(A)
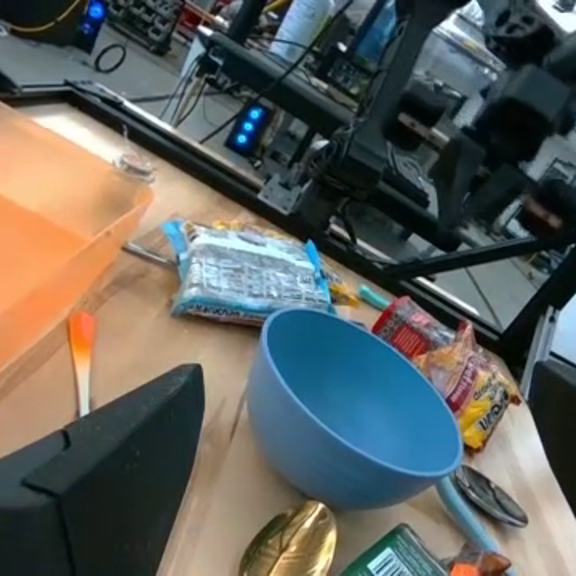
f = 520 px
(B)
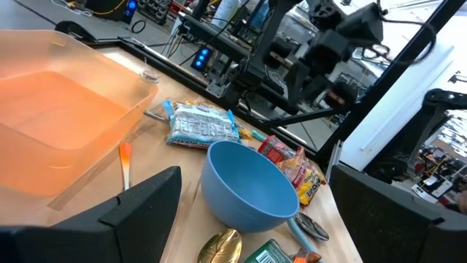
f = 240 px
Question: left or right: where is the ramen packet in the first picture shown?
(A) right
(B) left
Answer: A

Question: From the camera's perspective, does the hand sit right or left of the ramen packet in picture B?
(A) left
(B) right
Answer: A

